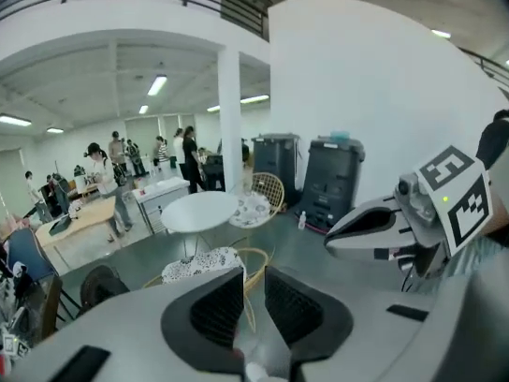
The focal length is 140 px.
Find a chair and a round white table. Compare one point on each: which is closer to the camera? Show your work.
Chair: at (201, 265), depth: about 69.7 cm
Round white table: at (201, 211), depth: about 87.3 cm
Compare the depths: 69.7 < 87.3
Closer: chair
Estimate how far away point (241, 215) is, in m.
1.111
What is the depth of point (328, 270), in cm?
113.0
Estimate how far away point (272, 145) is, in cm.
169.1
